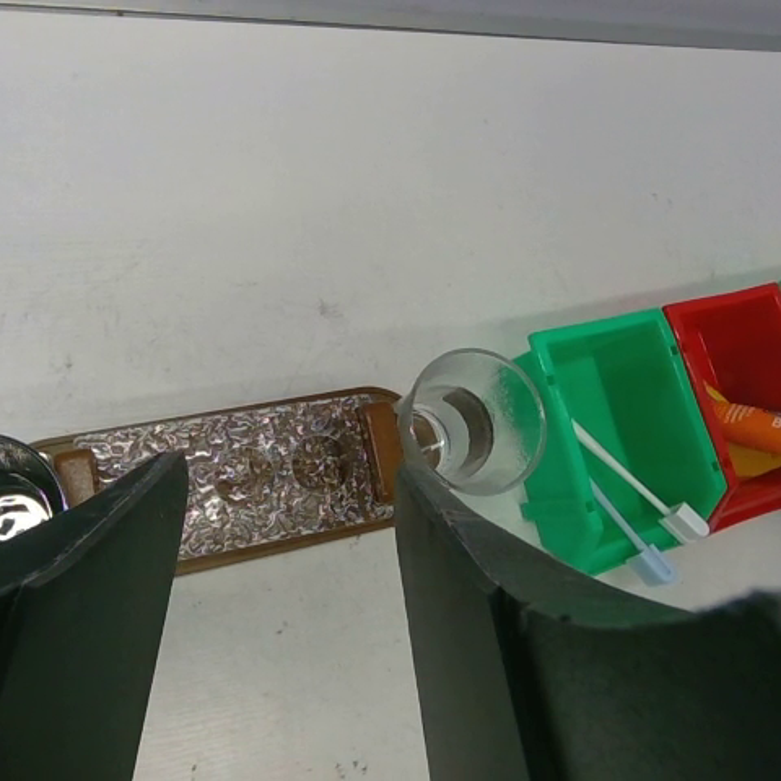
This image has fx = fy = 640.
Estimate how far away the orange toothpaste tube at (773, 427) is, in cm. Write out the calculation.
True size ≈ 3.0 cm
Edges: (768, 451), (776, 413)
Size in the image = sqrt((776 - 768)^2 + (451 - 413)^2) = 39 px
Depth = focal length * true size / size in the image = 640 * 3.0 / 39 = 49.2 cm
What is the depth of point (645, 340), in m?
0.486
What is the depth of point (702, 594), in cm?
52.2
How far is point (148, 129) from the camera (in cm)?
49.1
